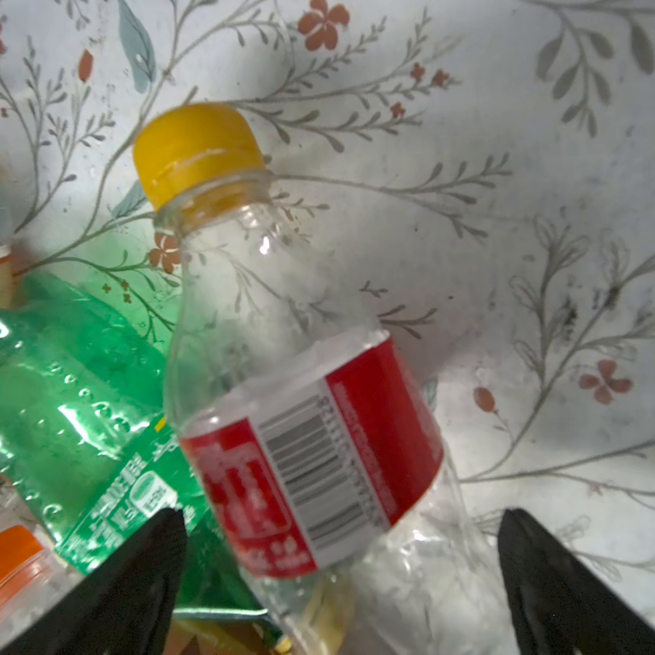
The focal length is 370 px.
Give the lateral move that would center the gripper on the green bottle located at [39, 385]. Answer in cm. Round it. left by 9
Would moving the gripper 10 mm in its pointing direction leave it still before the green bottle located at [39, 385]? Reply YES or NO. YES
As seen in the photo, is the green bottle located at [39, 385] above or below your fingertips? above
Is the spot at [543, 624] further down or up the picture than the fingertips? down
